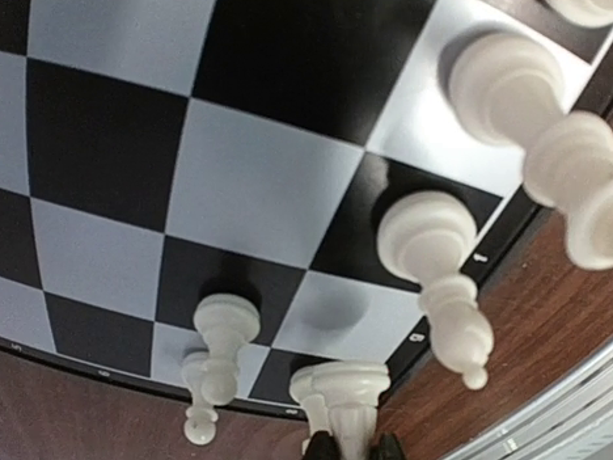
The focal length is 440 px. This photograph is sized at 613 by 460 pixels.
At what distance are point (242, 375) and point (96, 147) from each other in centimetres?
7.8

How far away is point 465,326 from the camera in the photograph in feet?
0.20

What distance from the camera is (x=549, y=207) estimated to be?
0.273ft

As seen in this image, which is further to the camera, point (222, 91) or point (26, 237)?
point (26, 237)

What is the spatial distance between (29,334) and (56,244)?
0.154 ft

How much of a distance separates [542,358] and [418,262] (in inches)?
4.58

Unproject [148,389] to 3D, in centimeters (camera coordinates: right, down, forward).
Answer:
(-5.3, 5.2, 13.3)

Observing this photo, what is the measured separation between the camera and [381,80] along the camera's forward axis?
2.65 inches

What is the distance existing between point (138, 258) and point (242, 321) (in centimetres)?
2.8

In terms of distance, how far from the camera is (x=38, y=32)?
6.0 cm

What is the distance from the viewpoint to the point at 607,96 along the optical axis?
67 millimetres

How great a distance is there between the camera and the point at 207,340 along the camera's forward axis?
0.317 ft

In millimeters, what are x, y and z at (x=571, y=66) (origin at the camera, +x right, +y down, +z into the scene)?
(46, -29, 63)

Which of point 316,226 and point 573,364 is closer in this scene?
point 316,226

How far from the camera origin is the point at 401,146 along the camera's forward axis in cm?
7.5

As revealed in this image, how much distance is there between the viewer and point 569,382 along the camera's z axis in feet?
0.55

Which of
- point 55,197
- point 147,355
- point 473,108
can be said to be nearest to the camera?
point 473,108

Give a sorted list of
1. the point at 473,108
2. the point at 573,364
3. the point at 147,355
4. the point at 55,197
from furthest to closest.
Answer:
the point at 573,364
the point at 147,355
the point at 55,197
the point at 473,108

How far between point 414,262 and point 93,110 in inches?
2.52

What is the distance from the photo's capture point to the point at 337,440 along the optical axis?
88mm

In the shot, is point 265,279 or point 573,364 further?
point 573,364

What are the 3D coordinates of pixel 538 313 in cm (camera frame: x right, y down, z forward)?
(7.9, 2.9, 13.5)
